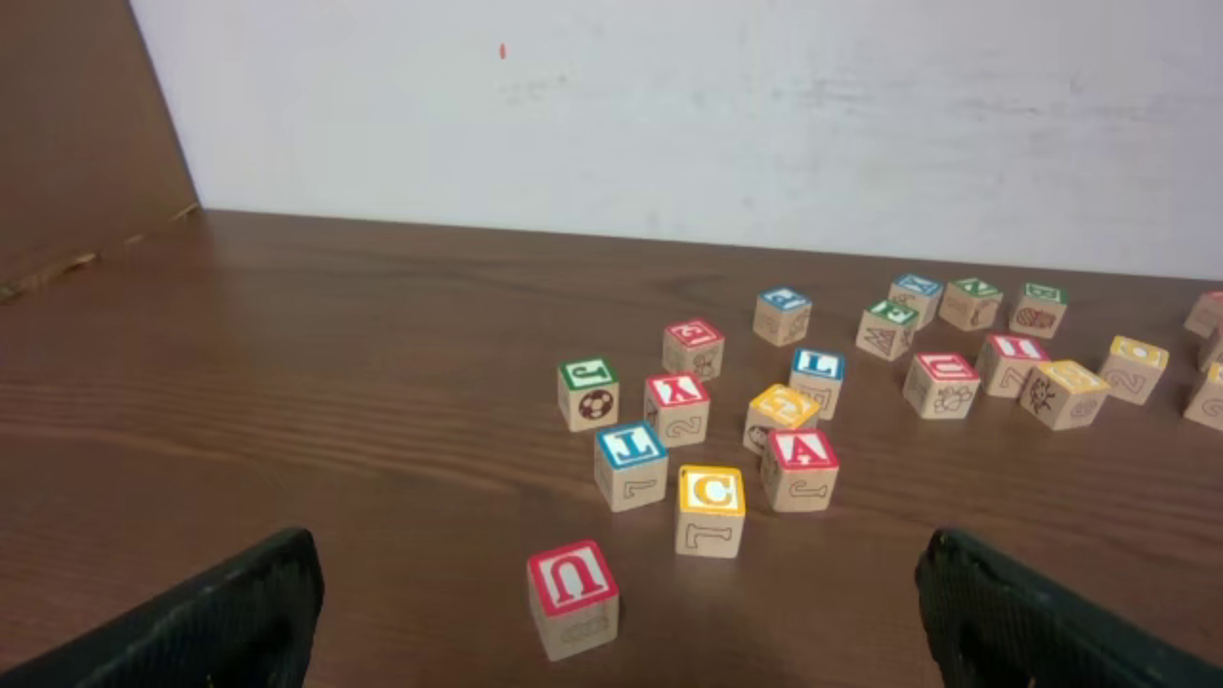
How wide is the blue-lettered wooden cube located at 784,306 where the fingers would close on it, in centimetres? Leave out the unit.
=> 3.8
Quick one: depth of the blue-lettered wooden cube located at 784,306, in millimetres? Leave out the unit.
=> 444
